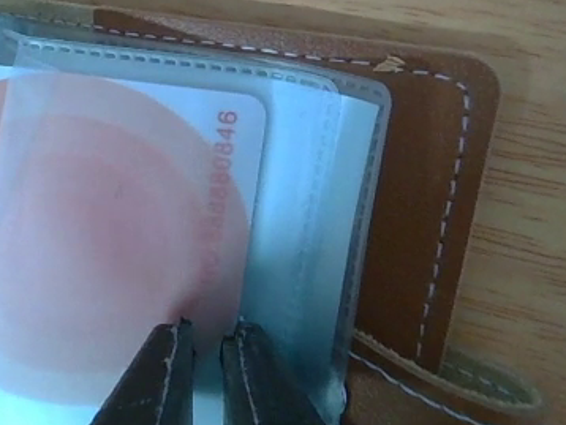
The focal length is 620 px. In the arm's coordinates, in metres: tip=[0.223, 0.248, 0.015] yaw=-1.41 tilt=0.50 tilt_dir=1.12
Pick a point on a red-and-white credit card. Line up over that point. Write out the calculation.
Red-and-white credit card: pixel (67, 237)
Where the gripper would land: (208, 357)
Gap right in the picture: about -0.019 m
Gap up in the picture: about 0.019 m
Picture right, in the arm's axes = (cos(yaw), sin(yaw)) = (cos(-1.41), sin(-1.41)) = (0.160, -0.987)
Picture up, in the arm's axes = (-sin(yaw), cos(yaw)) = (0.987, 0.160)
Move = gap right * picture right + gap up * picture up = -0.019 * (0.160, -0.987) + 0.019 * (0.987, 0.160) = (0.016, 0.022) m
New position = tip + move = (0.223, 0.248) + (0.016, 0.022) = (0.239, 0.270) m
Length of the move = sqrt(0.016^2 + 0.022^2) = 0.027 m
Lined up to begin with (within 0.02 m)? 0.027 >= 0.02, so no
